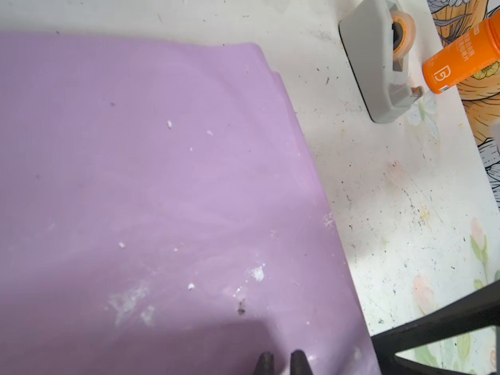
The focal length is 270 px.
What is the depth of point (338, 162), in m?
0.260
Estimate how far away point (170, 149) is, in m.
0.089
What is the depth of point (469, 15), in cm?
51.3
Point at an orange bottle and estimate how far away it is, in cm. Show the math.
Pixel: (493, 38)
Endpoints: (462, 35), (483, 67)
Size in the image = sqrt((483 - 462)^2 + (67 - 35)^2) = 38 px
Physical size: about 5.0 cm
Depth = focal length * physical size / size in the image = 270 * 5.0 / 38 = 35.5 cm
